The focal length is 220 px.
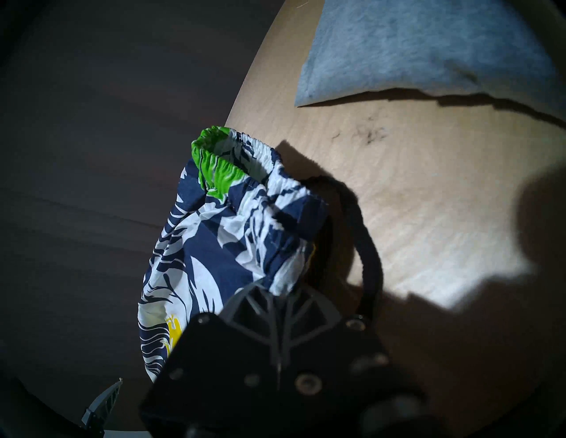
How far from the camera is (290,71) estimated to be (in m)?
0.195

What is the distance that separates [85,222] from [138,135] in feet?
1.477

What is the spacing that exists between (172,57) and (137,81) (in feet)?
0.450

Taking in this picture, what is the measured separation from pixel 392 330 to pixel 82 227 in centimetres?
114.5

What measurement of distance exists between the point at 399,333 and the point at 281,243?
0.197 ft

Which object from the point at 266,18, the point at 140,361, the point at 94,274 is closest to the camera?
the point at 266,18

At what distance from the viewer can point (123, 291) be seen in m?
1.044

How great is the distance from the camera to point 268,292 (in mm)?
98

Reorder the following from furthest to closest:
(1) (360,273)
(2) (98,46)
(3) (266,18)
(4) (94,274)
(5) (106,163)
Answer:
(4) (94,274), (5) (106,163), (3) (266,18), (2) (98,46), (1) (360,273)

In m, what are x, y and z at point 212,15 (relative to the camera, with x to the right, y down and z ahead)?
(-0.214, -0.646, 0.572)

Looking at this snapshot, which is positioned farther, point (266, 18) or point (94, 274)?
point (94, 274)

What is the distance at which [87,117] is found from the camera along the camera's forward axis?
60.8 centimetres

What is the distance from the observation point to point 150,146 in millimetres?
750

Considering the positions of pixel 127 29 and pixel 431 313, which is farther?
pixel 127 29

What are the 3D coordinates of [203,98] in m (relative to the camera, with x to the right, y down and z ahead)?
(-0.272, -0.426, 0.725)

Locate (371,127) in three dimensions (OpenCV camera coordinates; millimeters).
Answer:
(48, -47, 107)

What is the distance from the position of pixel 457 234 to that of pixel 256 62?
325mm

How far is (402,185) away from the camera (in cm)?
8.9

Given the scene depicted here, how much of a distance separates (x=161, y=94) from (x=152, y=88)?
0.034 meters

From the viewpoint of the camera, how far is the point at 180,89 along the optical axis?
0.680 m

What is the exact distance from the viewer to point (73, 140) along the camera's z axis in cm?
62.6

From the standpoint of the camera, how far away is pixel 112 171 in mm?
742

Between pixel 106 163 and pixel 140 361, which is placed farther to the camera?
pixel 140 361
